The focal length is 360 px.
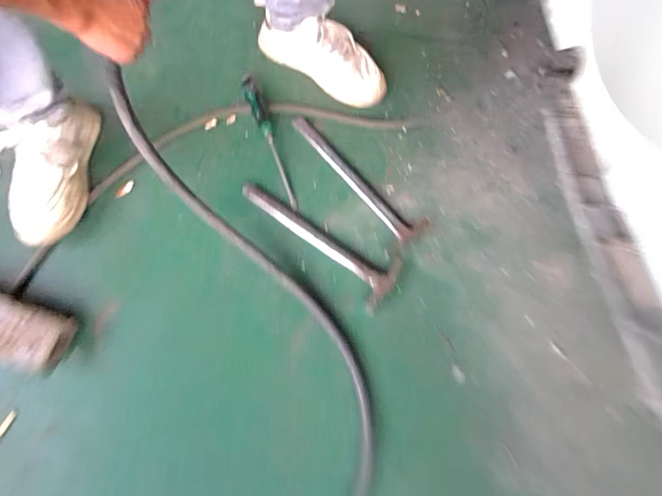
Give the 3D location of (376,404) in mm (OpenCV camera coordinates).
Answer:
(72, 249, 575)

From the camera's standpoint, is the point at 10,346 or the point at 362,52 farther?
the point at 362,52

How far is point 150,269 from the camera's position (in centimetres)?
60.1

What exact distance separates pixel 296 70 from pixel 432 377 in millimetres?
623

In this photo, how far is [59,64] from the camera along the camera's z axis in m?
0.600

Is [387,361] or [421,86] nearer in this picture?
[387,361]

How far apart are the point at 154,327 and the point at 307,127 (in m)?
0.440

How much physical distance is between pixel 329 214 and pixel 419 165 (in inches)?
7.79

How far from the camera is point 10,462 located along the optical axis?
0.536 metres

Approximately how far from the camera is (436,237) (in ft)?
2.081

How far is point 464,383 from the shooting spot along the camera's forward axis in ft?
1.864

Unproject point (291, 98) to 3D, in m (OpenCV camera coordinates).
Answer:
(-0.079, -0.295, 0.714)

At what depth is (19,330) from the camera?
1.726 feet

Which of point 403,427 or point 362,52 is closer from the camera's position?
point 403,427

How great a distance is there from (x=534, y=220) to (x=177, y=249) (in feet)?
2.044

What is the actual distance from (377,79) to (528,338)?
1.720 ft

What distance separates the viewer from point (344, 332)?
0.580 m

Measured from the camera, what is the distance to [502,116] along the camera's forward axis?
714 mm

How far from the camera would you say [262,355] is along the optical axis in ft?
1.883

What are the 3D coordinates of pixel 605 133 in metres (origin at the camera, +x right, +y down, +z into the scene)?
(0.156, -0.065, 0.205)

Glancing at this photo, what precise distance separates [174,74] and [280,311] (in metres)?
0.516
